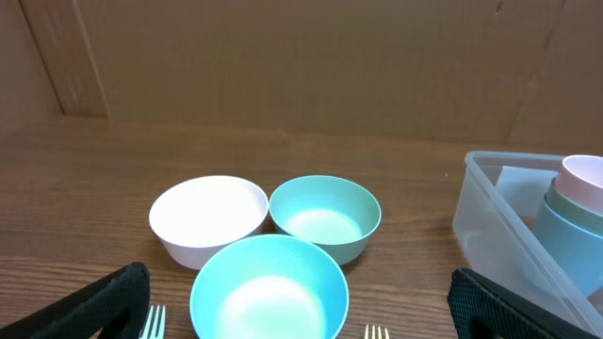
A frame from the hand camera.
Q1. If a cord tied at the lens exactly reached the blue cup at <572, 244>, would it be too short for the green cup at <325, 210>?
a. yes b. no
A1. a. yes

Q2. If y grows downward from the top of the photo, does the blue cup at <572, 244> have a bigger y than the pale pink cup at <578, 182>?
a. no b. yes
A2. b. yes

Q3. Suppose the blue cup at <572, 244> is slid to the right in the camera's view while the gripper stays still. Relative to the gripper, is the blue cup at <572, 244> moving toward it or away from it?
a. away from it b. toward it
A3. a. away from it

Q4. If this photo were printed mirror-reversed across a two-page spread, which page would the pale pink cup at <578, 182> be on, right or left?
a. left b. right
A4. a. left

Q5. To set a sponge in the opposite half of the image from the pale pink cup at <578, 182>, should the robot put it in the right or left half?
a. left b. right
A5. a. left

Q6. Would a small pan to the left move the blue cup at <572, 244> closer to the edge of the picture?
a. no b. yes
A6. b. yes

